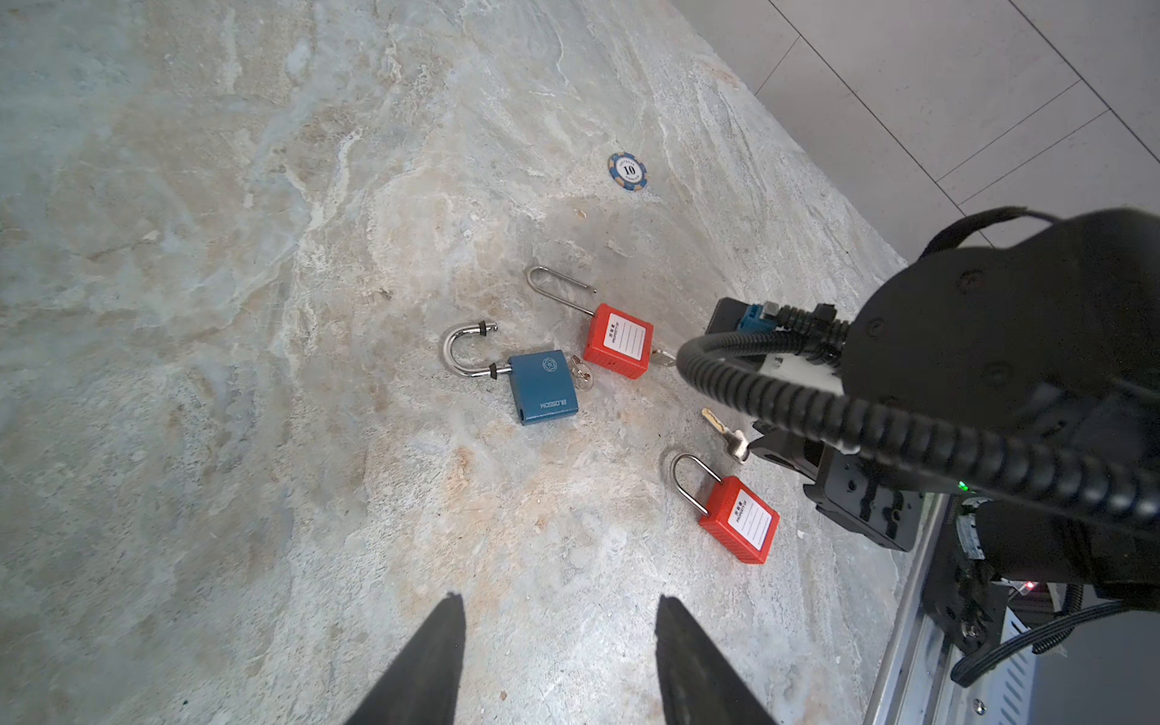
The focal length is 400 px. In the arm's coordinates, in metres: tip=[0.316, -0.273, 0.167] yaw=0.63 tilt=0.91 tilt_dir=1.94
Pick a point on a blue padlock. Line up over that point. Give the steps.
Blue padlock: at (542, 385)
Where the gripper would land: (468, 591)
Gap right in the picture ≈ 0.037 m
Gap up in the picture ≈ 0.117 m
Picture right, in the arm's axes = (cos(yaw), sin(yaw)) = (cos(0.63), sin(0.63)) = (0.808, 0.589)
Picture up, in the arm's axes = (-sin(yaw), cos(yaw)) = (-0.589, 0.808)
Move = gap right · picture right + gap up · picture up = 0.037 · (0.808, 0.589) + 0.117 · (-0.589, 0.808) = (-0.039, 0.116) m
New position = tip + move = (0.316, -0.273) + (-0.039, 0.116) = (0.277, -0.157) m
Length of the move = √((-0.039)² + 0.116²) = 0.122 m
Lined up to begin with (within 0.02 m)? 0.122 ≥ 0.02, so no
